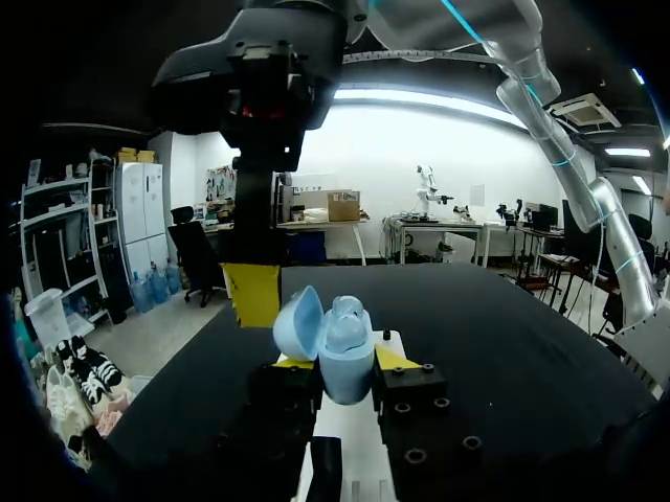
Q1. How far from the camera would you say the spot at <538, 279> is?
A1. 2.20 meters

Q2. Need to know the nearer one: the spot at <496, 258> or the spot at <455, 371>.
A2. The spot at <455, 371>

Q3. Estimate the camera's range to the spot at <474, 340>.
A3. 0.28 meters

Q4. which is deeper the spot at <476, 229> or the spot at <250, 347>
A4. The spot at <476, 229>

